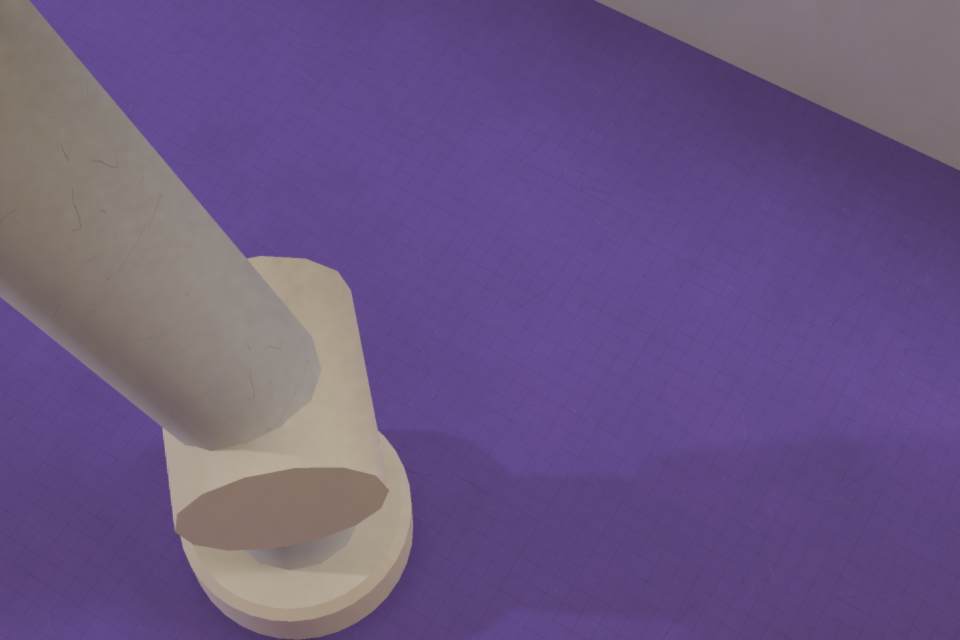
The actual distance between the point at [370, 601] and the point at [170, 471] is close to 13.9 cm.
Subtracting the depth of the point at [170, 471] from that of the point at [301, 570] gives 9.8 cm.
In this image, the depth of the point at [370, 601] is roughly 60.8 cm.
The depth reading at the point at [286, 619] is 59.1 cm.
